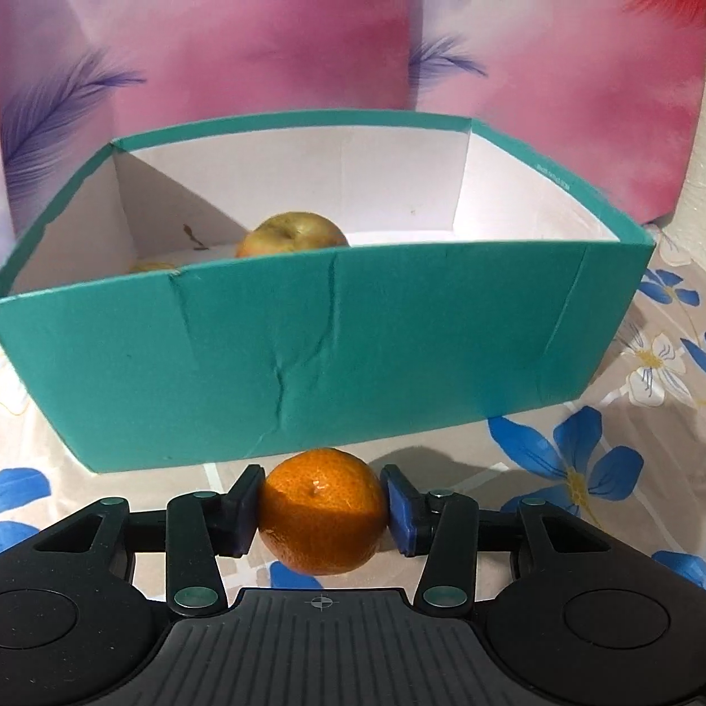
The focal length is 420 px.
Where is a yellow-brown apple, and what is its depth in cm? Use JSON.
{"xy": [295, 230], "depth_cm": 23.3}
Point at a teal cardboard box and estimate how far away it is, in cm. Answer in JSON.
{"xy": [480, 294], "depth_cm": 14.2}
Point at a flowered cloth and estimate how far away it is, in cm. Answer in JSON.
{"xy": [652, 457], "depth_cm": 18.6}
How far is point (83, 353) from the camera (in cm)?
12.9
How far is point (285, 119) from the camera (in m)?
0.261
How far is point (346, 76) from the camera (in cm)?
33.5
